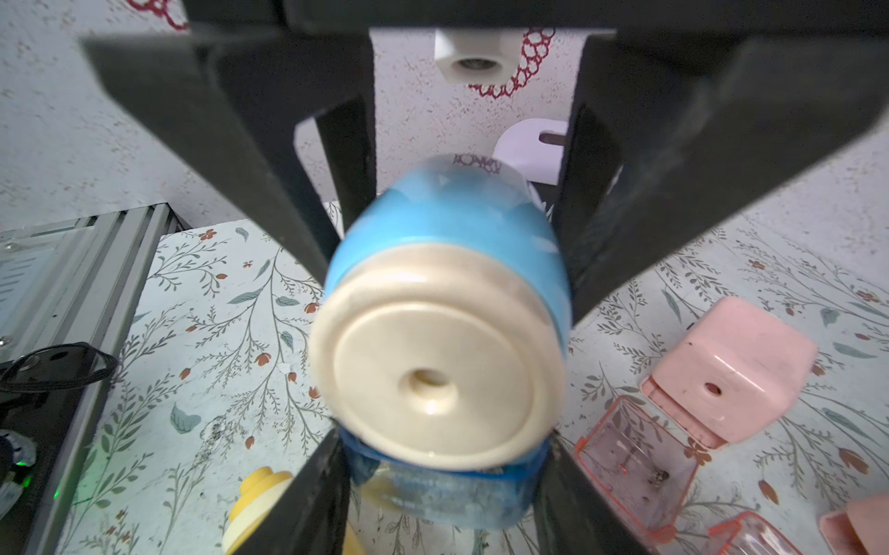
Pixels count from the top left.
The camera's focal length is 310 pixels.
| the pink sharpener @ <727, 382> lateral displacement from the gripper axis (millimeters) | 161 to the right |
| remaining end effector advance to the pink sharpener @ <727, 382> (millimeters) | 70 |
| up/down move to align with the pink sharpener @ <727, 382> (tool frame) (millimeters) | 43 down |
